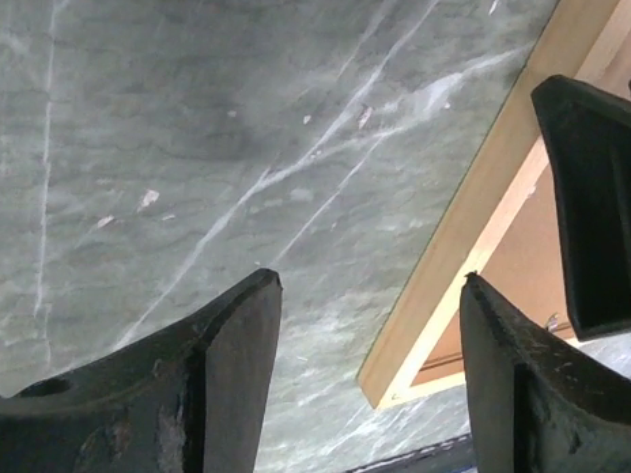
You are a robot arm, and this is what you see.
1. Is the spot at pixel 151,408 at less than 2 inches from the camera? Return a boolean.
false
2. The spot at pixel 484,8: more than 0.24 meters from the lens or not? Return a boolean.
false
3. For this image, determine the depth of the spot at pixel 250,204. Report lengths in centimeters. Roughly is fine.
Roughly 19 centimeters from the viewpoint.
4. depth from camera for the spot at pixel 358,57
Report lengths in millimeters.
Somewhere near 166 millimeters.
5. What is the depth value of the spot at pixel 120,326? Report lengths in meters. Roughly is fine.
That's 0.20 meters.
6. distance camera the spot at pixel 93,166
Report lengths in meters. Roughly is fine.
0.16 meters or so.
